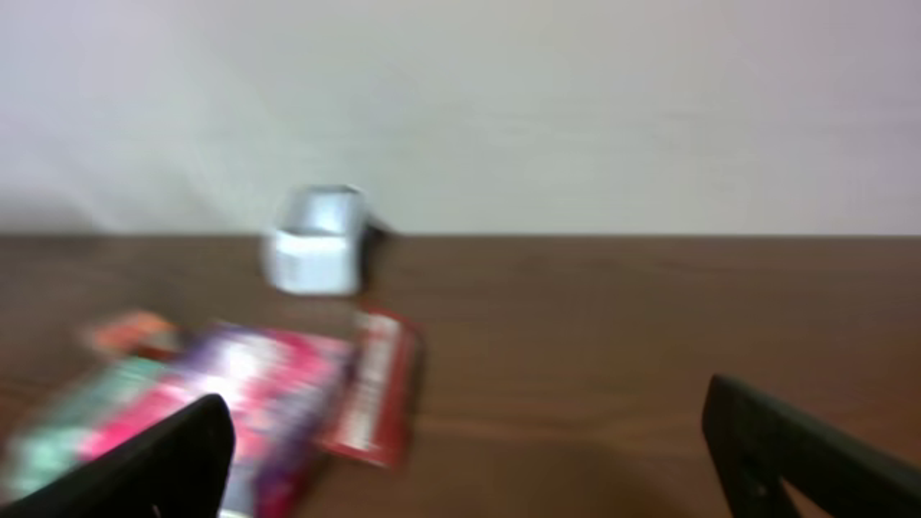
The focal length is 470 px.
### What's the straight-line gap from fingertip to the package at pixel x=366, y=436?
Looks like 8.9 in.

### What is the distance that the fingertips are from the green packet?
Looks like 12.4 in.

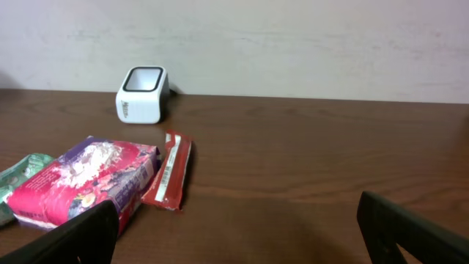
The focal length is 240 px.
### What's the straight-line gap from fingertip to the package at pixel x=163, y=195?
Looks like 8.5 in.

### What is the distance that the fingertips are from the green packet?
Looks like 12.8 in.

